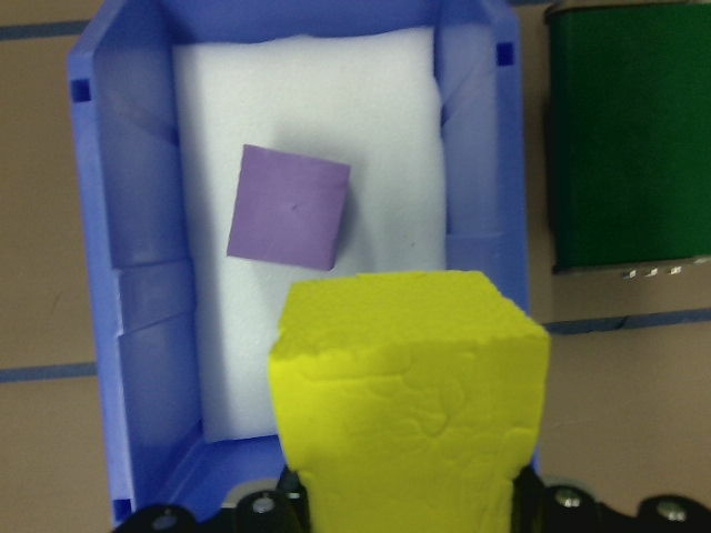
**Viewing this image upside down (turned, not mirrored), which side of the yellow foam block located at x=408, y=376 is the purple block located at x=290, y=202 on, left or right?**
right

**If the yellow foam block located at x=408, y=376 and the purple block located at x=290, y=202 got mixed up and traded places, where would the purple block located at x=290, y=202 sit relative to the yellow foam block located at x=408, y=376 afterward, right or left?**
right

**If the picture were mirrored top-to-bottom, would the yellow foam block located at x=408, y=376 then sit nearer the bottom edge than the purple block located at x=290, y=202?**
no

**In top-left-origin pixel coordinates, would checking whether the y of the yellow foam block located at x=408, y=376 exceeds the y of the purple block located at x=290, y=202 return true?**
yes

